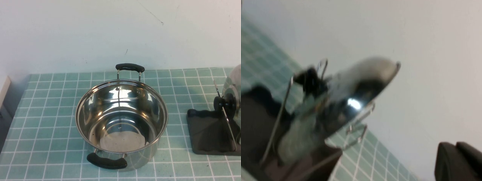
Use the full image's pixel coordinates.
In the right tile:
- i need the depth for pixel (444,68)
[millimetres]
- Estimated at 566 millimetres.
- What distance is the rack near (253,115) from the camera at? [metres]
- Roughly 0.449 metres from the viewpoint.
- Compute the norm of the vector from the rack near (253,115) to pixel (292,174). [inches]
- Roughly 5.4 inches.
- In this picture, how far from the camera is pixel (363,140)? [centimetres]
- Maybe 69.9 centimetres.
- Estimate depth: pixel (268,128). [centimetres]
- Close to 45.3 centimetres.
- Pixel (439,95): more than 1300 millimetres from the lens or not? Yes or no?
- No
